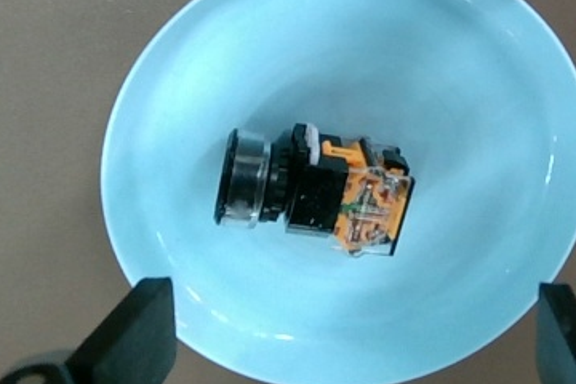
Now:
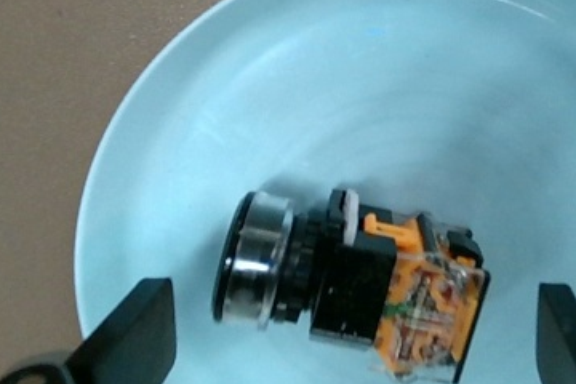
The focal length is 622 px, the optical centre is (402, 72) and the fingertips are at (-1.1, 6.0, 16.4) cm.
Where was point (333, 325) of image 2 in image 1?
[304, 221]
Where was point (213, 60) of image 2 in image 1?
[198, 29]
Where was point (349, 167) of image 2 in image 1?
[306, 104]
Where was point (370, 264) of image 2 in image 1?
[330, 178]
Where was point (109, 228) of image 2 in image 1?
[123, 162]
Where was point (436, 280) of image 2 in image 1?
[376, 186]
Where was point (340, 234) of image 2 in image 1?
[306, 157]
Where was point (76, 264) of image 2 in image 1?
[101, 188]
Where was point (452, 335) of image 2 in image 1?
[388, 222]
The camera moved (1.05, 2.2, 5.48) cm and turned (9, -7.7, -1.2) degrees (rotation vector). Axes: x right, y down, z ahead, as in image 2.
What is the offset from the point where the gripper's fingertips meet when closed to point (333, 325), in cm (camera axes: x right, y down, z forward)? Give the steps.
Match in image 1: (304, 221)
Lens distortion: small
With the camera's turn undone = (304, 221) rotated by (-9, 7.7, 1.2) degrees = (381, 325)
Parallax in x = 381 - 333 = 48 px
Pixels from centre = 381 - 402 = -21 px
Depth = (focal length * move right - pixels from centre * move ahead) / parallax = (622 * 1.05 - (-21) * 5.48) / 48 = (653.1 - (-115.08)) / 48 = 768.18 / 48 = 16.0 cm
Right of the camera = (x - centre x) * depth / focal length = (333 - 402) * 16.0 / 622 = -1.8 cm
Down from the camera = (y - centre y) * depth / focal length = (325 - 72) * 16.0 / 622 = 6.5 cm
Offset = (right, down, depth) - fingertips = (-1.8, 6.5, 16.0) - (-1.1, 6.0, 16.4) = (-0.7, 0.5, -0.4) cm
Is that point where the fingertips would close? yes
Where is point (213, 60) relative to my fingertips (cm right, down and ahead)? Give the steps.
Match in image 1: (198, 29)
Lens distortion: small
With the camera's turn undone = (198, 29) rotated by (-9, 7.7, 1.2) degrees = (287, 124)
Parallax in x = 287 - 213 = 74 px
Pixels from centre = 287 - 402 = -115 px
Depth = (focal length * move right - pixels from centre * move ahead) / parallax = (622 * 1.05 - (-115) * 5.48) / 74 = (653.1 - (-630.2)) / 74 = 1283.3 / 74 = 17.3 cm
Right of the camera = (x - centre x) * depth / focal length = (213 - 402) * 17.3 / 622 = -5.3 cm
Down from the camera = (y - centre y) * depth / focal length = (60 - 72) * 17.3 / 622 = -0.3 cm
Offset = (right, down, depth) - fingertips = (-5.3, -0.3, 17.3) - (-1.1, 6.0, 16.4) = (-4.2, -6.3, 0.9) cm
Is that point where the fingertips would close? no
